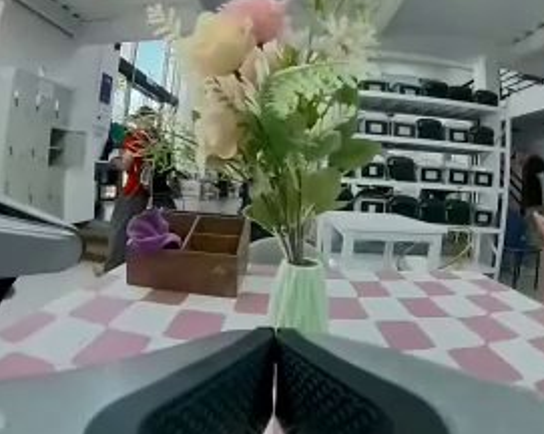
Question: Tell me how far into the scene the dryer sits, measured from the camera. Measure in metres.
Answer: I can't find the dryer in this picture.

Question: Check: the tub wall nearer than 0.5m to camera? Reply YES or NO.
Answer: I'd need a view that shows the tub wall, and this one doesn't.

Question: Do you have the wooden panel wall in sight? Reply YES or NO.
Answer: NO

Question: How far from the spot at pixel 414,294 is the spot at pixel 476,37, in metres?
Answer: roughly 3.93m

